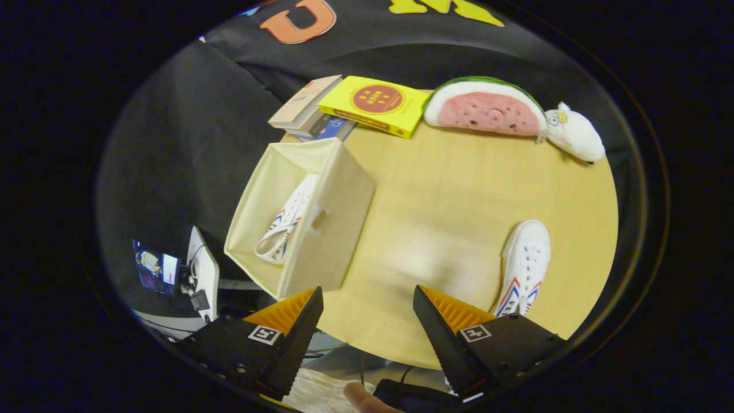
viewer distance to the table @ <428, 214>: 33 cm
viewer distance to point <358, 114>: 38 cm
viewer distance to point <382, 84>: 39 cm
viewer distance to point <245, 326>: 6 cm
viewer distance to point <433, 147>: 38 cm
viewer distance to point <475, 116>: 28 cm
